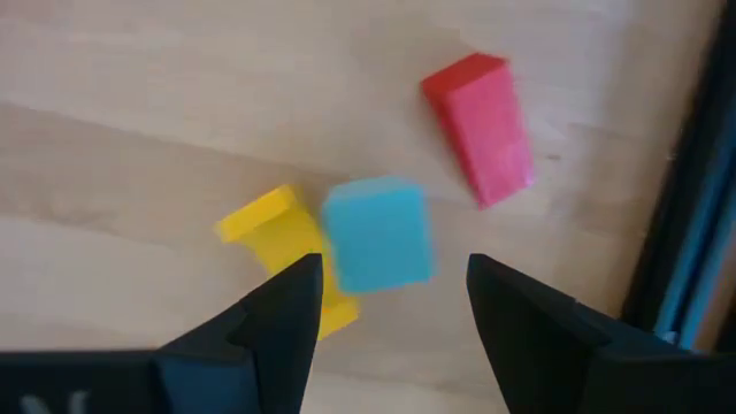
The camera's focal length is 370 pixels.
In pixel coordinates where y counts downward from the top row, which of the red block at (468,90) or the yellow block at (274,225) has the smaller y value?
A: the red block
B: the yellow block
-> A
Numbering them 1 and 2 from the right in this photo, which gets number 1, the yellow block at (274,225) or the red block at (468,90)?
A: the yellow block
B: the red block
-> B
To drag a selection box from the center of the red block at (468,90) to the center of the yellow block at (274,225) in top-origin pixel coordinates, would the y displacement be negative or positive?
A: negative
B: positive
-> B
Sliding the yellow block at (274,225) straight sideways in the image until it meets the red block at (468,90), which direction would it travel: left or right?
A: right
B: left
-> A
